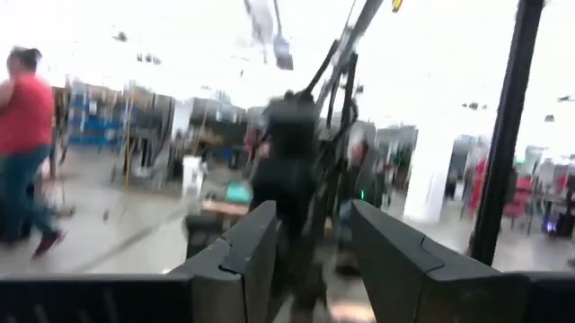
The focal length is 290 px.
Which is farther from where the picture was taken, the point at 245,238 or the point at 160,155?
the point at 160,155

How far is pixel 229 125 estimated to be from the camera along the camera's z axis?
5340 millimetres

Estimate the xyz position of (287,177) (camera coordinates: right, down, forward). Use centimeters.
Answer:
(-0.2, 1.3, 27.5)

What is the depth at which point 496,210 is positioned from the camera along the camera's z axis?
599 millimetres

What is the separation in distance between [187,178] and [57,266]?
2891 mm

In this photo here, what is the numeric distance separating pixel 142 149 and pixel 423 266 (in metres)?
6.013

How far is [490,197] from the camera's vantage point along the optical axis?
0.600 metres

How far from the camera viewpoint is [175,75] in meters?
5.154

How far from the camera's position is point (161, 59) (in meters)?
5.091

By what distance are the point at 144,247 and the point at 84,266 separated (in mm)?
584

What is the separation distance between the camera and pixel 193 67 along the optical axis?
512.9 centimetres

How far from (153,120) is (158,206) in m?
1.813

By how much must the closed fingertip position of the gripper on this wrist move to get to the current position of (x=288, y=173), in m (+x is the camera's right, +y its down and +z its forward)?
(-0.011, -0.010, 0.166)

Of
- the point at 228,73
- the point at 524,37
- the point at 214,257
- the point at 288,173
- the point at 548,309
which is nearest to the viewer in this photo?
the point at 548,309

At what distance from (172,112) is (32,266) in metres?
3.453

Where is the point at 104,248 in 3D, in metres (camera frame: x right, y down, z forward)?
(-1.799, 0.830, 2.808)

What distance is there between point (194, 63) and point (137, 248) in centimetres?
344.1

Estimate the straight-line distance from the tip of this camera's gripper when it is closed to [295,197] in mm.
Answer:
170

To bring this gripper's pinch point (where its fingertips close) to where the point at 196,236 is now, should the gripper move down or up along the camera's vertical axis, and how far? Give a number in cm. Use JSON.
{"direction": "down", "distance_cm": 5.6}

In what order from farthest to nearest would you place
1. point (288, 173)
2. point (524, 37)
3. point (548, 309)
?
point (524, 37)
point (288, 173)
point (548, 309)

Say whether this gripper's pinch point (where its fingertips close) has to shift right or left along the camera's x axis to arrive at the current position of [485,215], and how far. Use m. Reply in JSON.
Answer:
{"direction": "right", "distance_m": 0.401}

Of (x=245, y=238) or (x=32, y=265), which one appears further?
(x=32, y=265)

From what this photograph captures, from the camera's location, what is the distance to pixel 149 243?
3.092 meters

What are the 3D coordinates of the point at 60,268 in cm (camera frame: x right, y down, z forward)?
(-188.8, 86.7, 237.5)

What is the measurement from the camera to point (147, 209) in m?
4.185

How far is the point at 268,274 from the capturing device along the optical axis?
85mm
